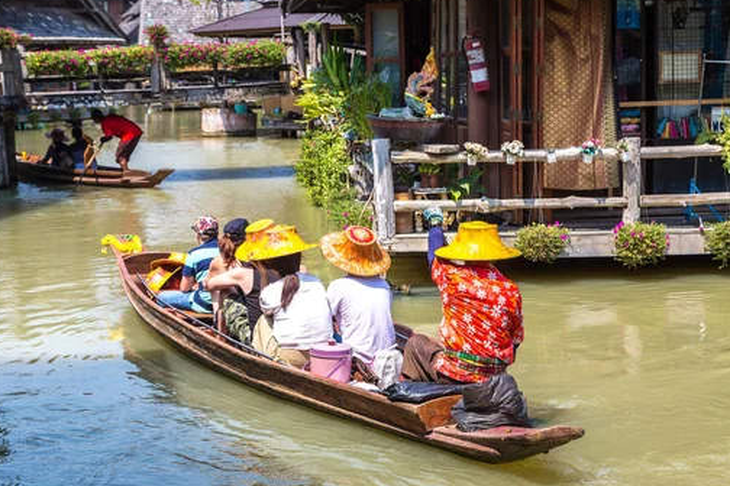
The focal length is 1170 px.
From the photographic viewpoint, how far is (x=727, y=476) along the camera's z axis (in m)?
6.97

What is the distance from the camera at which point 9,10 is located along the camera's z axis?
38.8 metres

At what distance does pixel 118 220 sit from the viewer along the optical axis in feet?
61.7

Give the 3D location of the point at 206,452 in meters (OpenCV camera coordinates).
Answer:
(-1.07, 1.41, 7.88)

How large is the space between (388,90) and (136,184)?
8504 mm

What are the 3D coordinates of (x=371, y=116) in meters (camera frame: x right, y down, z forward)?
(0.07, -1.44, 13.28)

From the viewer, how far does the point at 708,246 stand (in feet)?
38.6

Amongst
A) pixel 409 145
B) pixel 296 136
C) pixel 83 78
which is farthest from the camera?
pixel 296 136

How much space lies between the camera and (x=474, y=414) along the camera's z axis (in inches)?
280

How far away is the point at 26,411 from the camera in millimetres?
8936

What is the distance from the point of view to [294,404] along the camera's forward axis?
28.4ft

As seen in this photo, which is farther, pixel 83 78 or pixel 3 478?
pixel 83 78

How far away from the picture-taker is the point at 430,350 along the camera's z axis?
792 centimetres

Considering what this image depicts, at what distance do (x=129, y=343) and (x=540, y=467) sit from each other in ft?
16.3

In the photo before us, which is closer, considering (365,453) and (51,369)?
(365,453)

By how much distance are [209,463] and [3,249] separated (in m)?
9.67

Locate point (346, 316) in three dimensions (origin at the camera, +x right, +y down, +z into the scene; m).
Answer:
(-0.13, 0.52, 8.30)

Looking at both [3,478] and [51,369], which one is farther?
[51,369]

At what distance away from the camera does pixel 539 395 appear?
871 cm

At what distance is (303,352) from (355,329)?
547 mm

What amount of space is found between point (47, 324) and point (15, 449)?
3.73 meters

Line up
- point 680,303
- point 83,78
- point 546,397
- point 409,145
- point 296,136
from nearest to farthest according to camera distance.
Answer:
point 546,397
point 680,303
point 409,145
point 83,78
point 296,136

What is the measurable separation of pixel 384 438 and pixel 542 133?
18.1 ft
